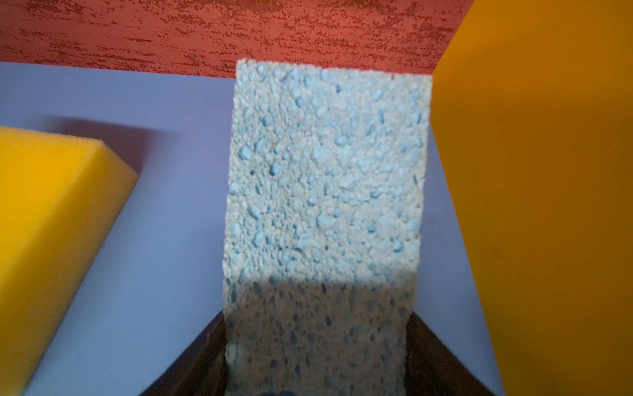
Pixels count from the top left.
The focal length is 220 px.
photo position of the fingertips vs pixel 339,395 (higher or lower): higher
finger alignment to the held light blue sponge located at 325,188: 6 millimeters to the right / 55 millimeters up
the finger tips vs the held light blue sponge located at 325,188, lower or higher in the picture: lower
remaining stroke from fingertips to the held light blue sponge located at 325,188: 5 millimeters
